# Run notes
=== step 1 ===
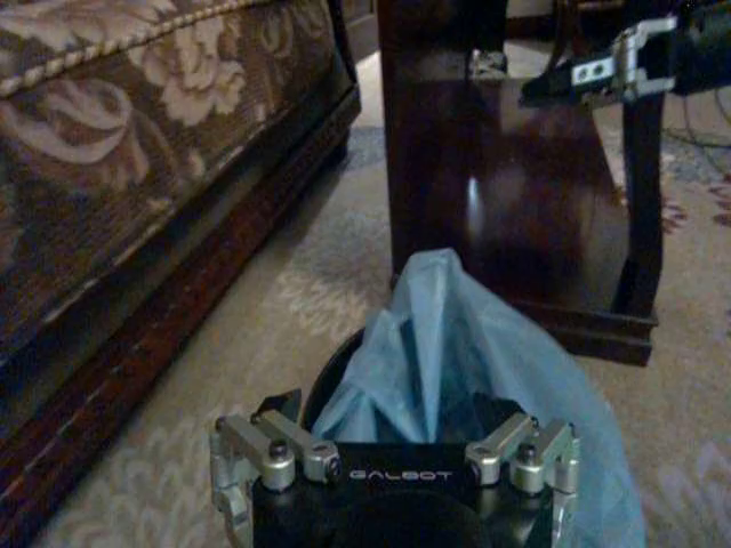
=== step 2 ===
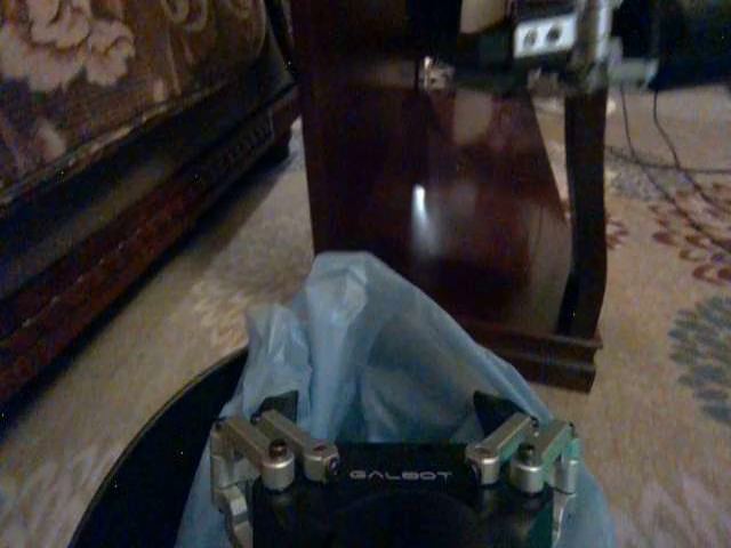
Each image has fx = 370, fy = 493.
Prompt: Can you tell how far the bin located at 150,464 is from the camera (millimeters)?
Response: 228

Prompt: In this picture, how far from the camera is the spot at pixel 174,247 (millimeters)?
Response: 891

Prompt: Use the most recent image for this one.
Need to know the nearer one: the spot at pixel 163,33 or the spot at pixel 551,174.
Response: spot at pixel 163,33

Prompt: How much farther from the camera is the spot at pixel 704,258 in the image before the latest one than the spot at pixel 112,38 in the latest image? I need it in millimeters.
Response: 261

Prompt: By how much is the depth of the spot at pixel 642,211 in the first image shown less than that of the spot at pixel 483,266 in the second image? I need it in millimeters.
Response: 150

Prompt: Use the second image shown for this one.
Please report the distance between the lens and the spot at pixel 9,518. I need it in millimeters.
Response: 465

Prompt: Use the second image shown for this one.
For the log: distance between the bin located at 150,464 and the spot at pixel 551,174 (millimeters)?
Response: 951

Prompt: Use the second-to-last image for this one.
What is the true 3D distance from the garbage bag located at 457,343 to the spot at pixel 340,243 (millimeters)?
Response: 699

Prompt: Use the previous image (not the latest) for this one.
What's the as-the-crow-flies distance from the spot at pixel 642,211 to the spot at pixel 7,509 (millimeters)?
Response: 866

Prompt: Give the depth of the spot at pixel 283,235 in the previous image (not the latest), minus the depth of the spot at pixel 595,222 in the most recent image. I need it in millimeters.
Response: 563

